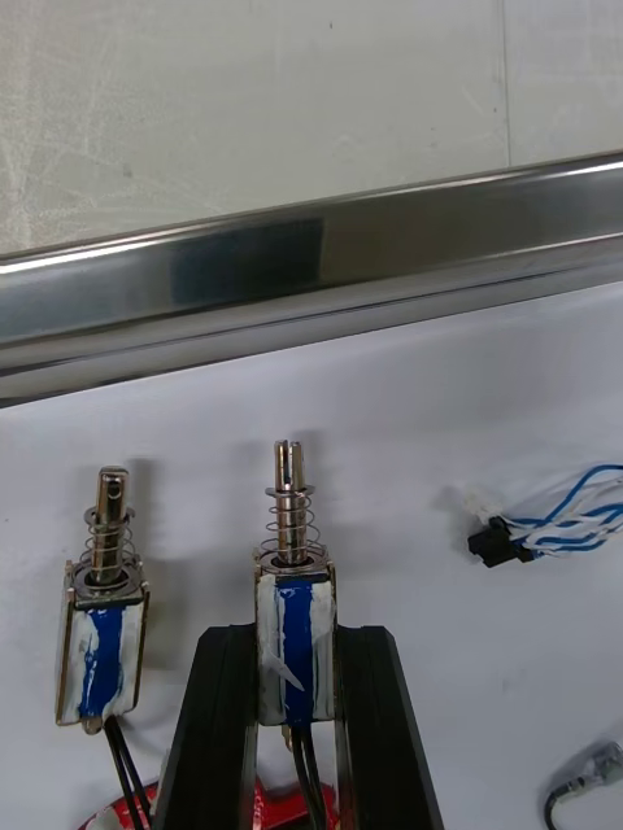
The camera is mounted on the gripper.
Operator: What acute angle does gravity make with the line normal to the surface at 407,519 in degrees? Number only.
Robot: 0
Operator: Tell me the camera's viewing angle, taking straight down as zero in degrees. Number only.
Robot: 17
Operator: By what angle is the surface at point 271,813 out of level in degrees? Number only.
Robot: 30
